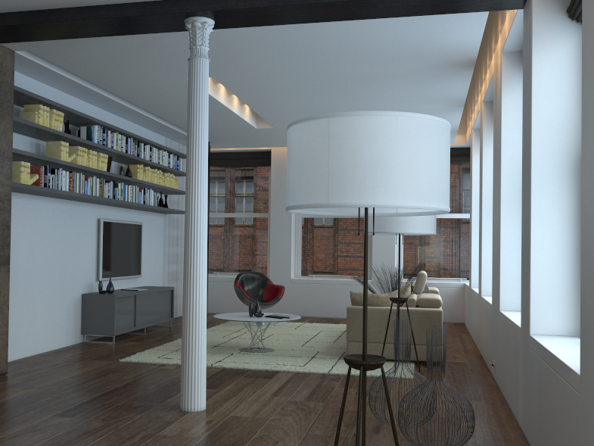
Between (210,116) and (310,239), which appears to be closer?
(210,116)

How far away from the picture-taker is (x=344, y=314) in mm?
11754

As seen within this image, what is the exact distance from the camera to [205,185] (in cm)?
496

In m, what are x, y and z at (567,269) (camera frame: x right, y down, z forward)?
(1.69, 0.29, 4.30)

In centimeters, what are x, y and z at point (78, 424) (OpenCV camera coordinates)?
(-146, 135, 440)

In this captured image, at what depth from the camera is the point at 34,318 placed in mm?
7160

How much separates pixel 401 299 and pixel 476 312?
2.66m

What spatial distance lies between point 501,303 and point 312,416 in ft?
7.35

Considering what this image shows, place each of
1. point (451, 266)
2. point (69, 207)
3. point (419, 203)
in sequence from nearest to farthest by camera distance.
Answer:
point (419, 203), point (69, 207), point (451, 266)

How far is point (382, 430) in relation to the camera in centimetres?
447

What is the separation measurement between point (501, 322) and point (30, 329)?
4800 millimetres

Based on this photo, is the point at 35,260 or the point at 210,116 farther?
the point at 210,116

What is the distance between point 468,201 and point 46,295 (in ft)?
24.1

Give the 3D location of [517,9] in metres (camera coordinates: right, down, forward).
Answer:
(1.54, -1.49, 4.81)

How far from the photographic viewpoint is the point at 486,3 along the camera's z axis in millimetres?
4690

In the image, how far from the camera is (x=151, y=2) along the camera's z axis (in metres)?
4.90

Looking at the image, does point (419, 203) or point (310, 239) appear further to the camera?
point (310, 239)

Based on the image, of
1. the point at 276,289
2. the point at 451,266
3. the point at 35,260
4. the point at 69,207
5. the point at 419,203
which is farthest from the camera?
the point at 451,266

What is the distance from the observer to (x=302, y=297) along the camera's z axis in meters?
11.9

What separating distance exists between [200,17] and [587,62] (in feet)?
9.66

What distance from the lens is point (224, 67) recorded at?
6.68 metres

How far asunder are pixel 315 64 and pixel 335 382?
119 inches

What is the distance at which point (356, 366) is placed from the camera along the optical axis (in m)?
2.83
